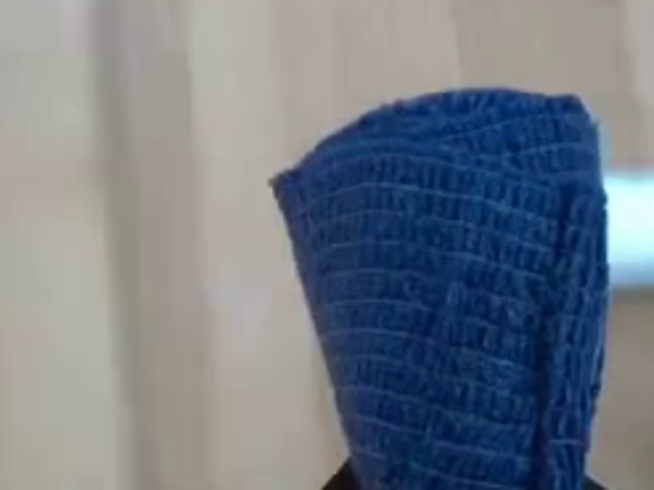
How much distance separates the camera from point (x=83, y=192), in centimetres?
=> 21 cm
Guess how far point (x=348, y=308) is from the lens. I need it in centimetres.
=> 8 cm
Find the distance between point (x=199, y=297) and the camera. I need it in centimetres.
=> 20 cm
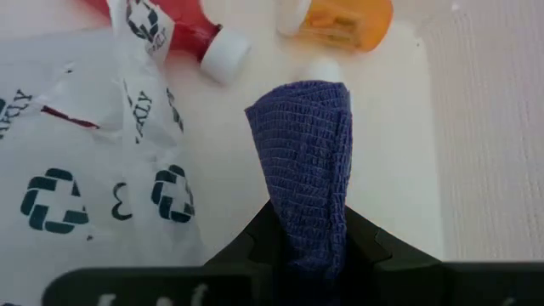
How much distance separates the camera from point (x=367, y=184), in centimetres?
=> 19 cm
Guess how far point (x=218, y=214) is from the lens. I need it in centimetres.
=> 16 cm
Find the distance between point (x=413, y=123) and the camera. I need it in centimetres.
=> 21 cm
